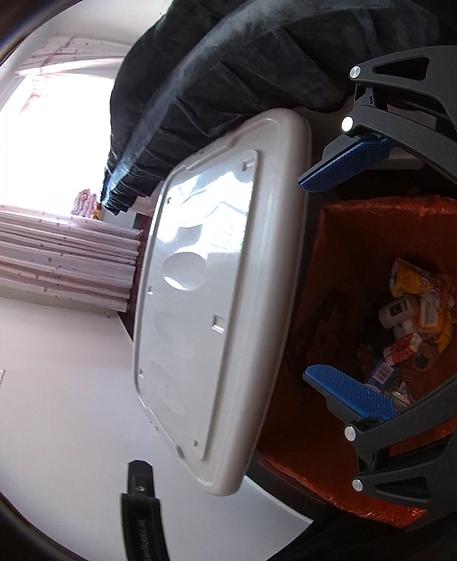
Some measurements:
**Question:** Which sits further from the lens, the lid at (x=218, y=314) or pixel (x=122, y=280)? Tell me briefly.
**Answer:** Pixel (x=122, y=280) is more distant.

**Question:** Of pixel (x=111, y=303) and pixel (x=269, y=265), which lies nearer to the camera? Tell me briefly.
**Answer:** pixel (x=269, y=265)

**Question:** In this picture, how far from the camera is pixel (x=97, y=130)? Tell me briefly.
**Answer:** It's about 163.3 cm away.

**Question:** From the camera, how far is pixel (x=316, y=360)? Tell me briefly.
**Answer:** Roughly 29.2 cm.

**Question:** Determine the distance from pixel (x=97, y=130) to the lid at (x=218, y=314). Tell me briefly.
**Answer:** I'd say 281.8 cm.

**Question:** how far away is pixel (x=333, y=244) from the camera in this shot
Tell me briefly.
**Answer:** Approximately 24.8 cm.

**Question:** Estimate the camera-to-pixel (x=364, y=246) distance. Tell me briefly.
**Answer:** The depth is 27.6 cm.

